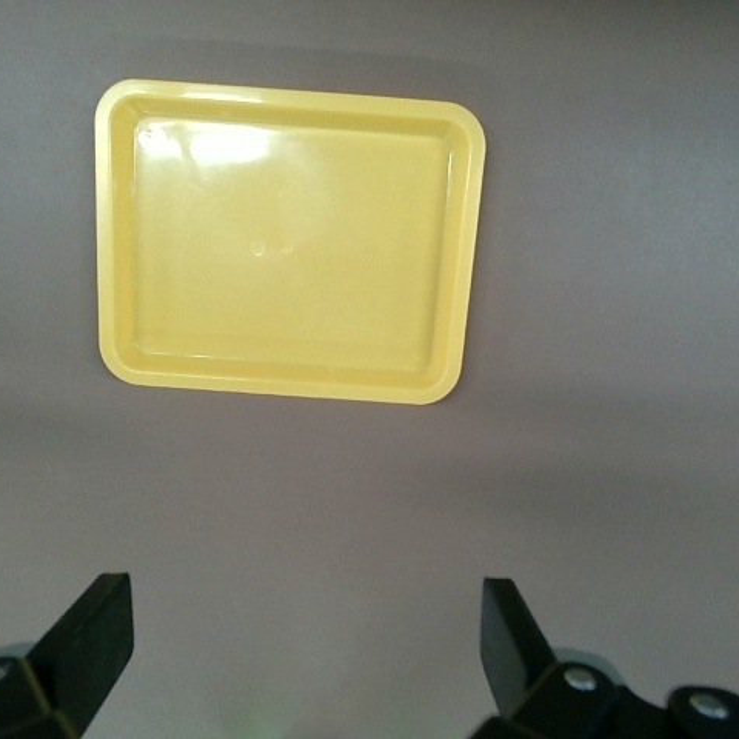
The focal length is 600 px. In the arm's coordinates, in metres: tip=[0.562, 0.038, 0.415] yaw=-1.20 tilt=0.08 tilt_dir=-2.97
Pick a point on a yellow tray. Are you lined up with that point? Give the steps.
Yellow tray: pixel (288, 239)
Spot straight below the gripper: (343, 349)
Gap right in the picture: about -0.049 m
Gap up in the picture: about 0.105 m
Picture right, in the arm's axes = (cos(yaw), sin(yaw)) = (cos(-1.20), sin(-1.20)) = (0.362, -0.932)
Picture up, in the arm's axes = (-sin(yaw), cos(yaw)) = (0.932, 0.362)
Move = gap right * picture right + gap up * picture up = -0.049 * (0.362, -0.932) + 0.105 * (0.932, 0.362) = (0.080, 0.084) m
Target = tip + move = (0.562, 0.038) + (0.080, 0.084) = (0.642, 0.122) m
Length of the move = sqrt(0.080^2 + 0.084^2) = 0.116 m
Lined up (within 0.02 m)? 0.116 >= 0.02, so no
